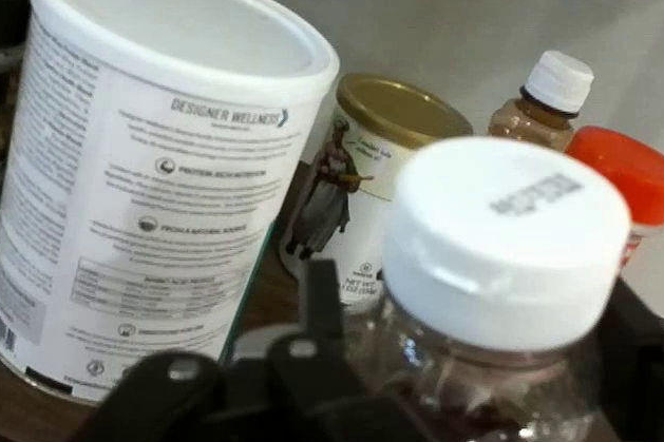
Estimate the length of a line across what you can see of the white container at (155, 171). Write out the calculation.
Real span ≈ 9.3 cm
Opposite edges: (8, 163), (281, 203)
Span in pixels = √((281 - 8)² + (203 - 163)²) = 276 px
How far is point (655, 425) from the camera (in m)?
0.129
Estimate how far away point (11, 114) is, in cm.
27.7
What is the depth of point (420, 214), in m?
0.133
